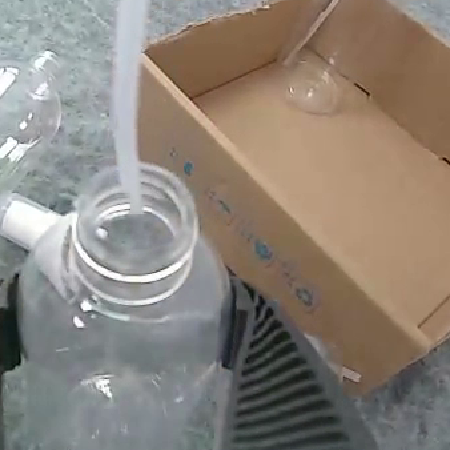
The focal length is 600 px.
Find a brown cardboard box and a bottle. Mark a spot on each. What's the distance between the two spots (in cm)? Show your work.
Brown cardboard box: at (377, 215), depth ≈ 29.6 cm
Bottle: at (123, 294), depth ≈ 11.3 cm
Offset across the image ≈ 11.9 cm
Depth offset = 29.6 - 11.3 = 18.3 cm
Total distance = √(offset across the image² + depth offset²) = √(11.9² + 18.3²) = 21.8 cm
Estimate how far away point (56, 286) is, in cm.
11.8
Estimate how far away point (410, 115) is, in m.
0.330
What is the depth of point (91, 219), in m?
0.112
